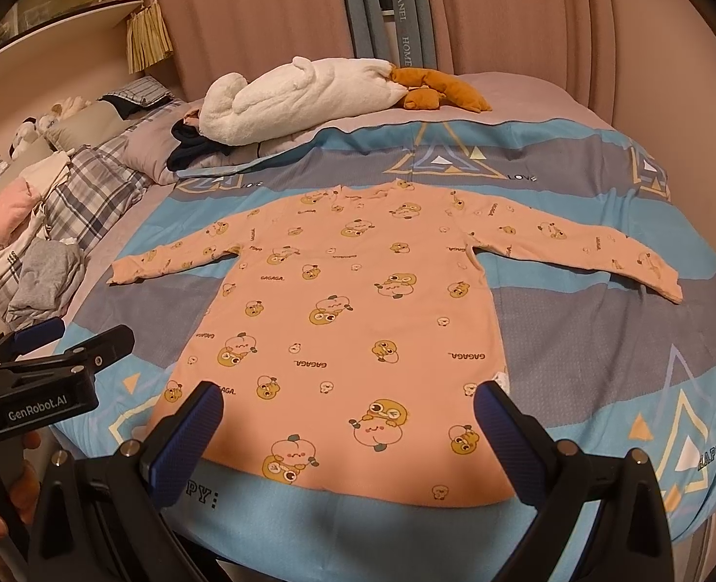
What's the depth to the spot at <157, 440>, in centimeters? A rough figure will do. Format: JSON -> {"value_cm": 7}
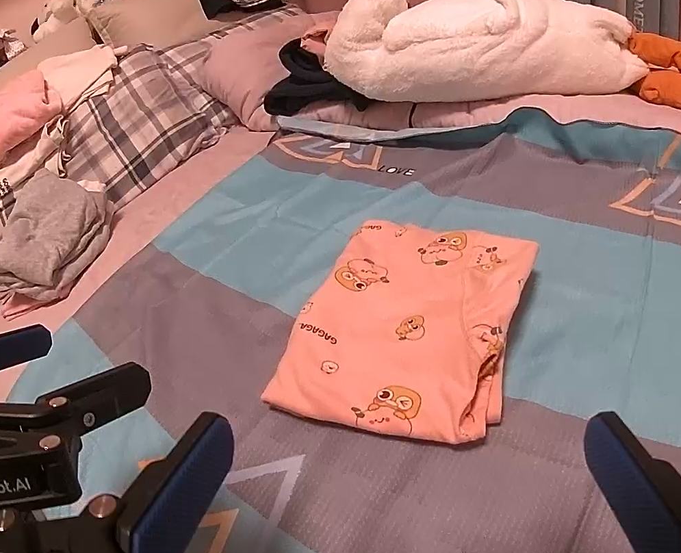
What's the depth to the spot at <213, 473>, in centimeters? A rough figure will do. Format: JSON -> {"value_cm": 10}
